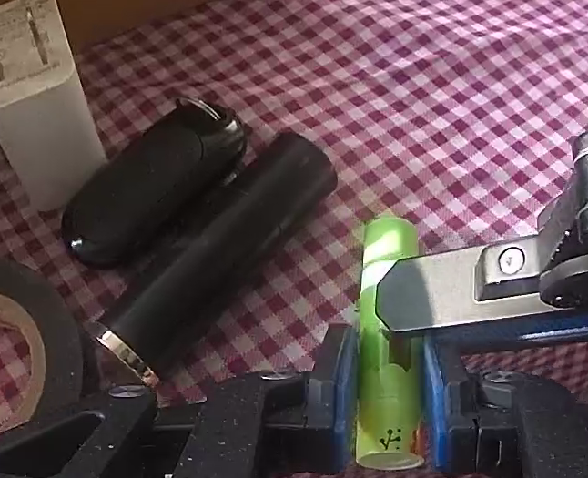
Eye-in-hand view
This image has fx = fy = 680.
(1) Estimate depth: the black key fob at [157, 187].
Solution: 0.177 metres
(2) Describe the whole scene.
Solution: Several small items lie on a red and white checked cloth, including a white block, a black oval object with a metal ring, a black cylinder with a shiny band and part of a dark roll. At the bottom, black gripper jaws with blue pads are on either side of a bright green tube. A flat metal piece reaches over the tube from the right.
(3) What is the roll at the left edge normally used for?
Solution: It looks like a roll of tape, which is normally used for sticking, sealing or wrapping things.
(4) Quick one: depth of the white charger at [35, 100]?
Solution: 0.154 metres
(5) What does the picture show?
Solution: A gripper is positioned around a green tube on a checked cloth, with a few black and white items nearby.
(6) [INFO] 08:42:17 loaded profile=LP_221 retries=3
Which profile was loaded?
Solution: The loaded profile was LP_221.
